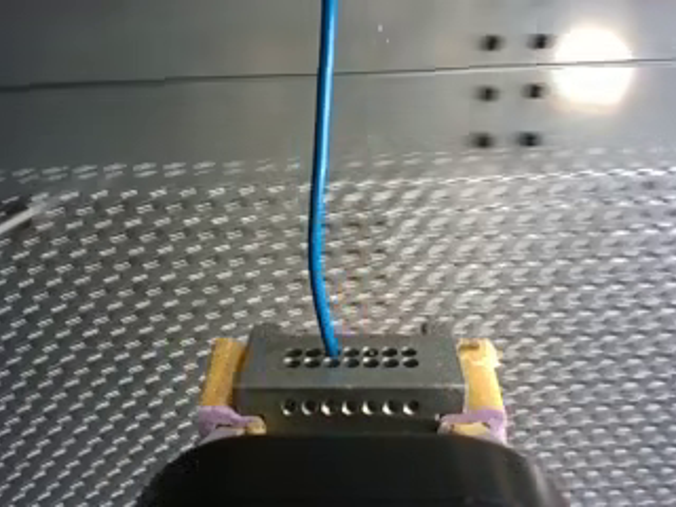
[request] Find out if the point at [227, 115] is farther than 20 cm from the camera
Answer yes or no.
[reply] yes
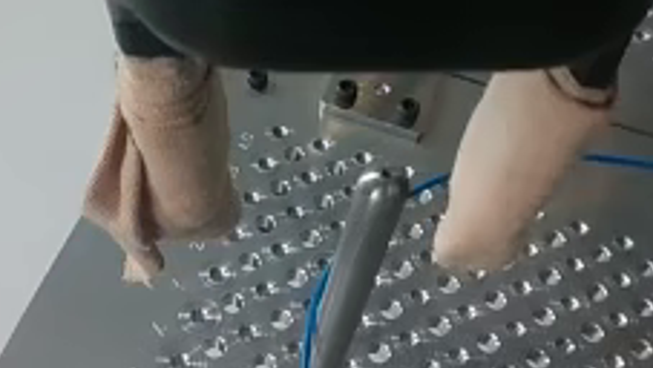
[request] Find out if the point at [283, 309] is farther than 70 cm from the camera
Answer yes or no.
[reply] no
